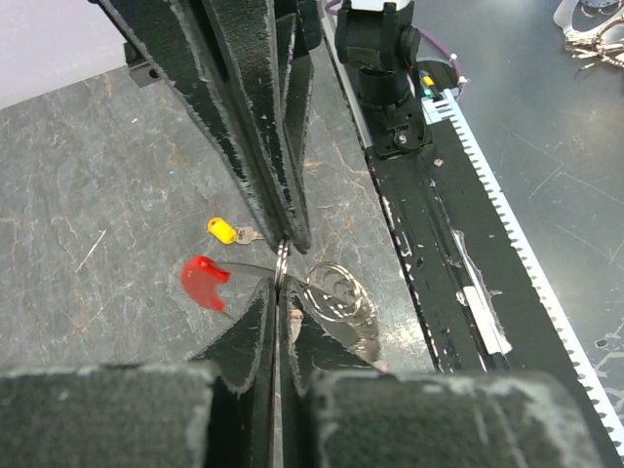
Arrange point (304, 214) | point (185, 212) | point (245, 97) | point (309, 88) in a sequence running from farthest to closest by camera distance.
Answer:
point (185, 212)
point (309, 88)
point (304, 214)
point (245, 97)

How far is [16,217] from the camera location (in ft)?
2.012

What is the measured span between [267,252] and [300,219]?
1.244 ft

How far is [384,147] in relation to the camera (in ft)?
1.763

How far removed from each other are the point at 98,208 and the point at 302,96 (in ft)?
1.733

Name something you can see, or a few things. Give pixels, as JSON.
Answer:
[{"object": "thin silvery keyring", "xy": [281, 261]}]

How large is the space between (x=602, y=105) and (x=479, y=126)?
0.447ft

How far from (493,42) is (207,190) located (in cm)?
44.2

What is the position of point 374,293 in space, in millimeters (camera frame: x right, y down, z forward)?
(67, 65, 461)

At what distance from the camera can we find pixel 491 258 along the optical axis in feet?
1.485

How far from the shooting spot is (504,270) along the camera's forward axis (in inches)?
17.50

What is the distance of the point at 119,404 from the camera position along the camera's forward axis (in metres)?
0.031

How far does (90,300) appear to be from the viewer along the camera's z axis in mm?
521

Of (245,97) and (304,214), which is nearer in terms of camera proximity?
(245,97)

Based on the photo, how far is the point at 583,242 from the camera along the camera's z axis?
44.5 cm

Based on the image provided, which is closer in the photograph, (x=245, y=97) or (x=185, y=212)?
(x=245, y=97)

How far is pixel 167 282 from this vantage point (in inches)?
20.20

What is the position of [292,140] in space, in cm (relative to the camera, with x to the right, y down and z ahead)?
(-0.8, -3.4, 15.2)
